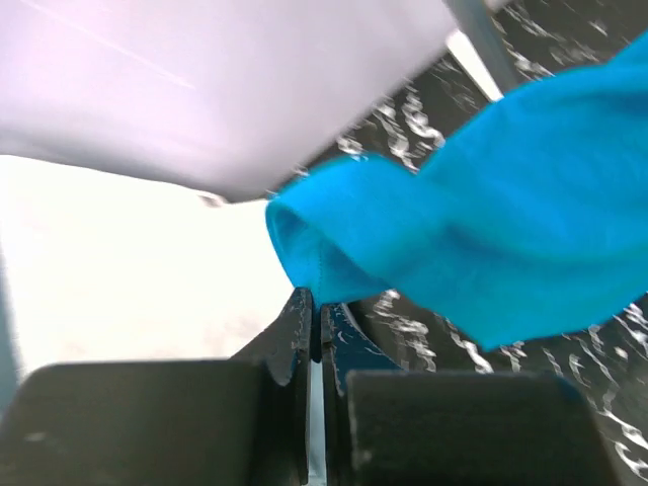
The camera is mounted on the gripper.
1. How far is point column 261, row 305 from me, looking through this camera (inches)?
22.0 inches
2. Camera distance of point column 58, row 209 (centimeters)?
41.8 centimeters
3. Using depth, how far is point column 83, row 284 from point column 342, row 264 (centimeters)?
32.3 centimeters
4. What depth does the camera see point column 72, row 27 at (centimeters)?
39.1 centimeters
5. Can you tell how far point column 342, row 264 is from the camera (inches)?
5.6 inches
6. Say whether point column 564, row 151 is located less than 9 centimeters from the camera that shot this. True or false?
False
